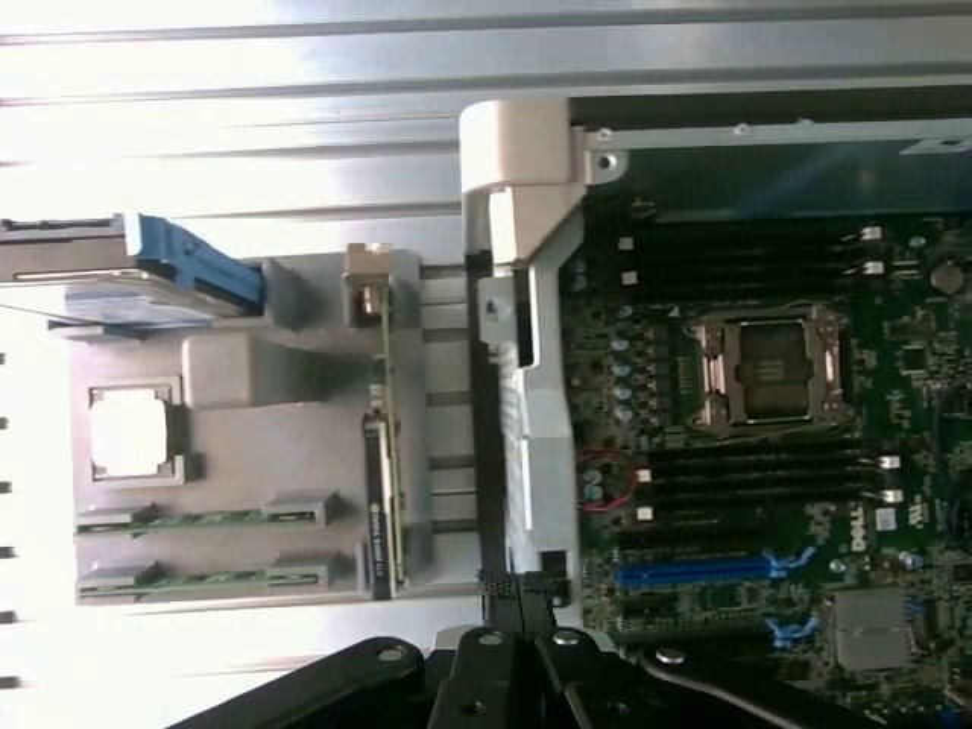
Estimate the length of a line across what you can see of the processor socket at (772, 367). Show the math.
Actual size ≈ 8.4 cm
Edge pixels: (703, 375), (839, 361)
Apparent size = √((839 − 703)² + (375 − 361)²) = 137 px
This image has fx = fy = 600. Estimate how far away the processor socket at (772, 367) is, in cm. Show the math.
Depth = focal length × actual size ÷ apparent size = 600 × 8.4 ÷ 137 = 36.8 cm
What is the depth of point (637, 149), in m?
0.214
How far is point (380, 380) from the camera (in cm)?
30.2
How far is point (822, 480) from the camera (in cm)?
35.9
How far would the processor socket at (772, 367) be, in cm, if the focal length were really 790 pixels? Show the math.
Depth = focal length × actual size ÷ apparent size = 790 × 8.4 ÷ 137 = 48.4 cm
